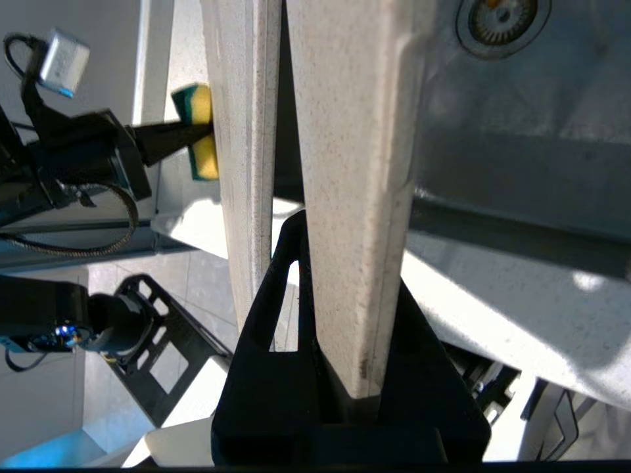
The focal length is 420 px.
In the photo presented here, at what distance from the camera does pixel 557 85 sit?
1.786 ft

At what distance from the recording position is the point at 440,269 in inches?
16.83

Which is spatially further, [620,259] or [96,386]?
[96,386]

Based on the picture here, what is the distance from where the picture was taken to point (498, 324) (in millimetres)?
401

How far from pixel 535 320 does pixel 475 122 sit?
1.032 ft

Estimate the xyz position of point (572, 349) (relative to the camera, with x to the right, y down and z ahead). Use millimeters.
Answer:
(213, 94, 371)

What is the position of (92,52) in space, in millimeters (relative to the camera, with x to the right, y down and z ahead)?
(-319, -263, 578)

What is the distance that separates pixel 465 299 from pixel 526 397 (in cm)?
69.4

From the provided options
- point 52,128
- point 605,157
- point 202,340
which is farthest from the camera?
point 202,340

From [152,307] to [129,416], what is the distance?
2102 mm

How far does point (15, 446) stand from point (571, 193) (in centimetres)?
314.1

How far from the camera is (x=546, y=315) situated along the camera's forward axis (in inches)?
14.97

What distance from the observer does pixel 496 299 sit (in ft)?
1.315

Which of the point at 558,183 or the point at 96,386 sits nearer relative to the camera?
the point at 558,183

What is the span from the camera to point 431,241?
0.430m

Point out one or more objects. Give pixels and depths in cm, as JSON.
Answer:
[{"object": "drain", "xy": [497, 20], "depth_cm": 57.2}]

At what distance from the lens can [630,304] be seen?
34.9cm

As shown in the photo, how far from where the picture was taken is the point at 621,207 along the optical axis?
52.4 cm
